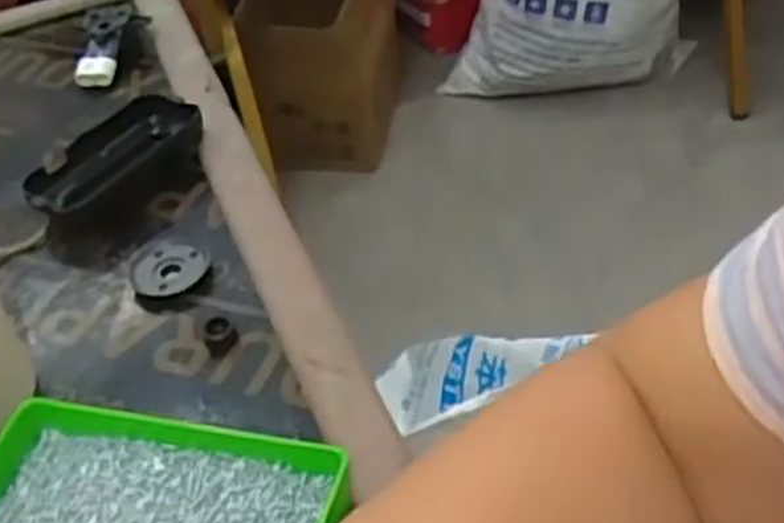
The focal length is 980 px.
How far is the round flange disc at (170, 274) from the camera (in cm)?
51.5
